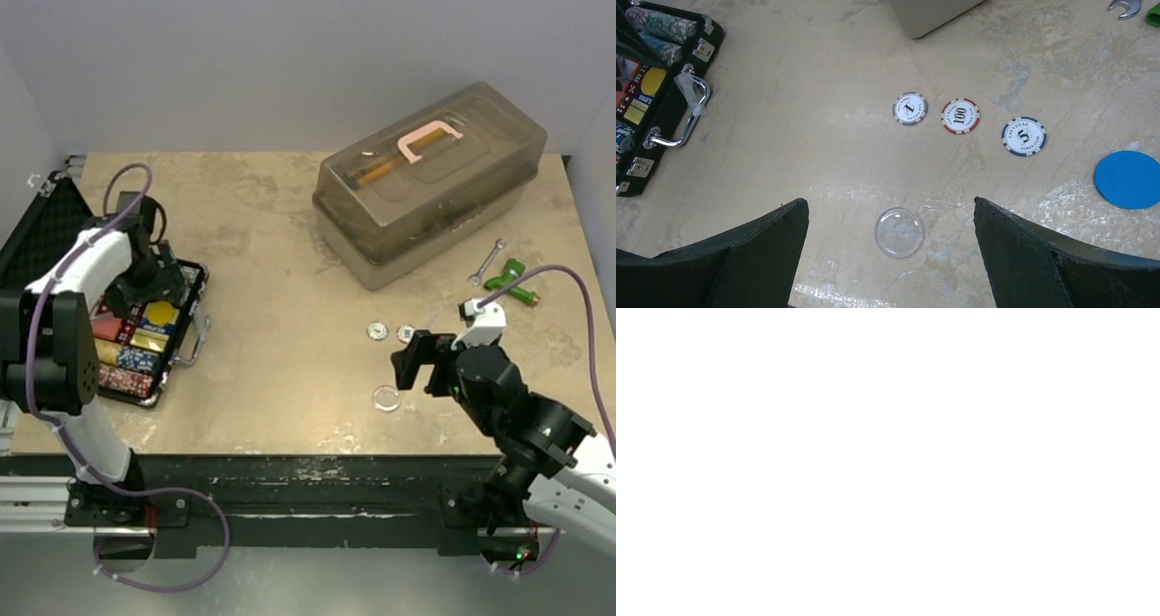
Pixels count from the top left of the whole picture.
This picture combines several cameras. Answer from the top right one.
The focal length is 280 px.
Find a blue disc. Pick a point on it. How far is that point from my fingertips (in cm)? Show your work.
Where the fingertips would meet: at (889, 207), depth ≈ 14.8 cm
Blue disc: at (1127, 181), depth ≈ 23.4 cm
Forward = object depth - fingertip depth = 23.4 - 14.8 = 8.6 cm
Right of the fingertips ≈ 20.1 cm
Down from the fingertips ≈ -0.7 cm
Straight-line distance = sqrt(forward^2 + right^2 + down^2) = sqrt(8.6^2 + 20.1^2 + (-0.7)^2) = 21.9 cm
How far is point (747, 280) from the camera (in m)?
0.09
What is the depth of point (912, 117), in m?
0.31
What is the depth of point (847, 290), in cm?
28.9
